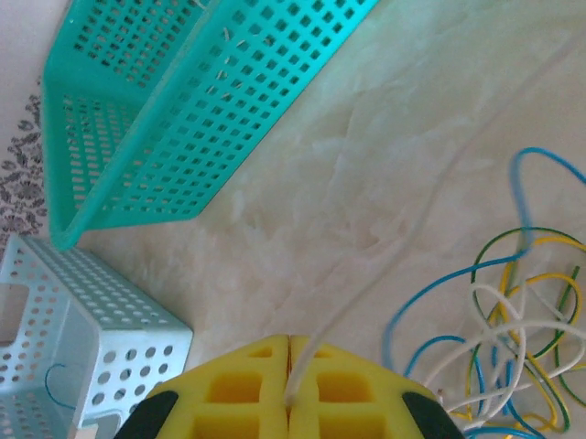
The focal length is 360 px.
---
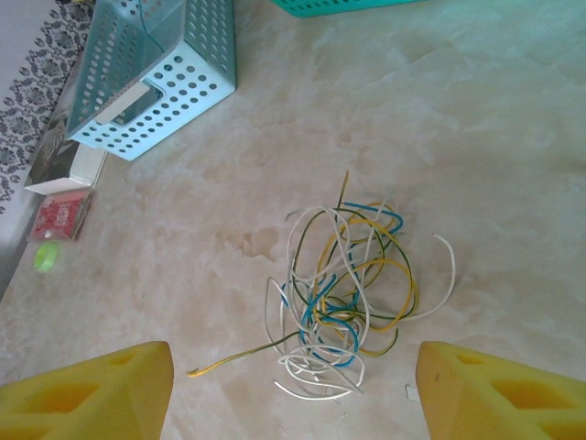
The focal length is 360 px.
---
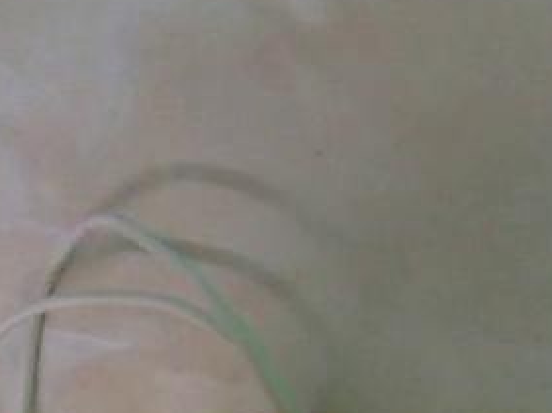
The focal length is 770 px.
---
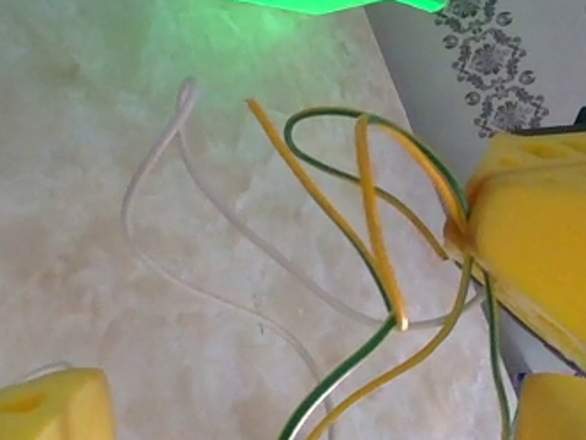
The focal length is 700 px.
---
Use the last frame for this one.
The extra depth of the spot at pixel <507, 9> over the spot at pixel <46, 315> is 38.5 cm.
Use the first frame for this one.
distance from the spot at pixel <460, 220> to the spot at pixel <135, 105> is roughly 37.2 cm
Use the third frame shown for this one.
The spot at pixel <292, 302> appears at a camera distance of 9.8 cm.
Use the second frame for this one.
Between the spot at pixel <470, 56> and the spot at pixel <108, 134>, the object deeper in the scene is the spot at pixel <108, 134>.
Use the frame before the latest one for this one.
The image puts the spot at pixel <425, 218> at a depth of 9.3 cm.
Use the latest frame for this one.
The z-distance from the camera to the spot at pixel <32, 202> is 26.0 cm.
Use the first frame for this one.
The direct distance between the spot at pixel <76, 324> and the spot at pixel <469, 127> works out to 47.3 cm.
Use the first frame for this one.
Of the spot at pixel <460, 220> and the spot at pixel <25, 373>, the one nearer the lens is the spot at pixel <460, 220>.
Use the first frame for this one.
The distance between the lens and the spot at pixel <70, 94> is 36.5 cm.
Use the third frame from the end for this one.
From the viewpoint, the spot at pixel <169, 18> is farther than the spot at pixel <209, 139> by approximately 16.7 cm.
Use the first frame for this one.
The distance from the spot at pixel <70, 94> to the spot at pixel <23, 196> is 18.9 cm.
